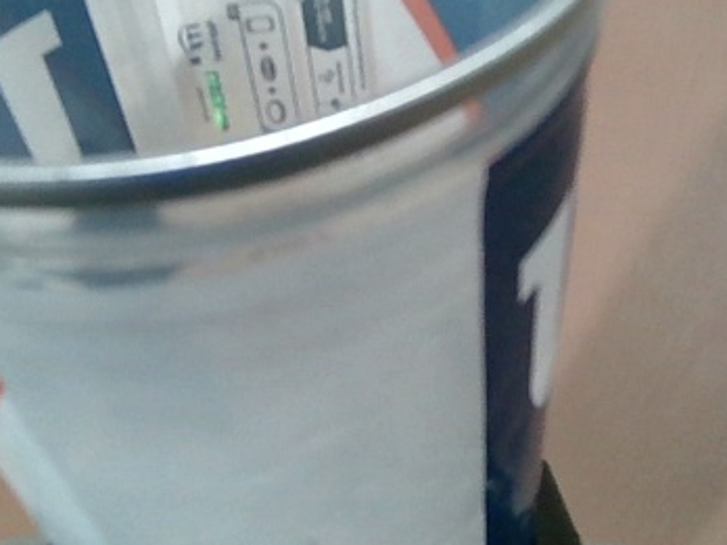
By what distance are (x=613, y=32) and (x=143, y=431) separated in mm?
386

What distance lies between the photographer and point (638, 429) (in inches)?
13.37

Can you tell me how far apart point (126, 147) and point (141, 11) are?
24mm

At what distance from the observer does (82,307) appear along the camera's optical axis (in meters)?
0.07

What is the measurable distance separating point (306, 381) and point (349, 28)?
82 millimetres

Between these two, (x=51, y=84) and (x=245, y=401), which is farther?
(x=51, y=84)

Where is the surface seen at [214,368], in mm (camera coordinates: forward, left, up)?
(71, 13, -8)

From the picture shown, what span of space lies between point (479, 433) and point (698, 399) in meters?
0.28

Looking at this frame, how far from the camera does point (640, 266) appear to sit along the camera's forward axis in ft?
1.19

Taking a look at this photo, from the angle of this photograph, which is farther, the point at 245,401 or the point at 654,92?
the point at 654,92

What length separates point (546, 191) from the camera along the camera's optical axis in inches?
3.00

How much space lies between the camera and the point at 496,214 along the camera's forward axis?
0.07 meters

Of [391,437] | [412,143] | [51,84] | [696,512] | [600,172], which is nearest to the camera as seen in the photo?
[412,143]

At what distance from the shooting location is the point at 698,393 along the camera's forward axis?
33.8cm

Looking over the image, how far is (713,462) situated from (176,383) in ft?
1.01

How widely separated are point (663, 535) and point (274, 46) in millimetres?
269

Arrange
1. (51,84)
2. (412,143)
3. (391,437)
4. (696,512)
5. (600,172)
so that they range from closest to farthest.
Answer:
(412,143) < (391,437) < (51,84) < (696,512) < (600,172)

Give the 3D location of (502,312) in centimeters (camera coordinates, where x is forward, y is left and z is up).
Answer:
(8.1, -1.4, -0.4)

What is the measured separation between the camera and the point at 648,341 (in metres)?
0.35

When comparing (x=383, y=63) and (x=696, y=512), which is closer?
(x=383, y=63)

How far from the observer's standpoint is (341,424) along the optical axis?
80 mm

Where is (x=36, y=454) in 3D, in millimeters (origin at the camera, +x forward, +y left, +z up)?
(83, 33, -18)

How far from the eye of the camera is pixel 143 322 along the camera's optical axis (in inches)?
2.62
